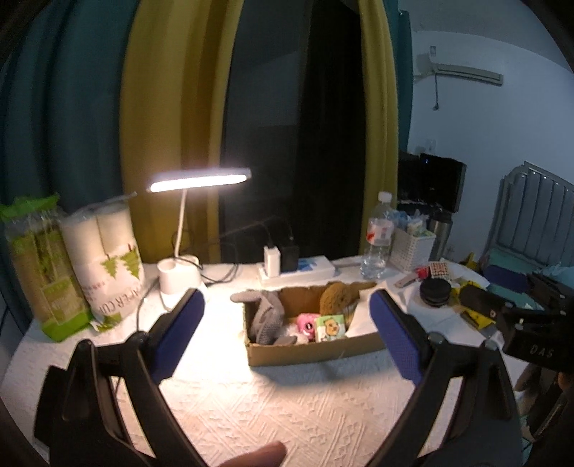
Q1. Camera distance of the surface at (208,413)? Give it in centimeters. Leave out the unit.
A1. 20.2

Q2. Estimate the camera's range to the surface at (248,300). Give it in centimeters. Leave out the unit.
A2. 34.2

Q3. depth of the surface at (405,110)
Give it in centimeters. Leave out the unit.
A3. 136.5

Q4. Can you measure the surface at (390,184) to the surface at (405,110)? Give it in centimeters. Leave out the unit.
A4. 84.9

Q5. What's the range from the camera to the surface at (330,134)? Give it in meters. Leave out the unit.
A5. 1.014

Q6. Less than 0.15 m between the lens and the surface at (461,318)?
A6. no

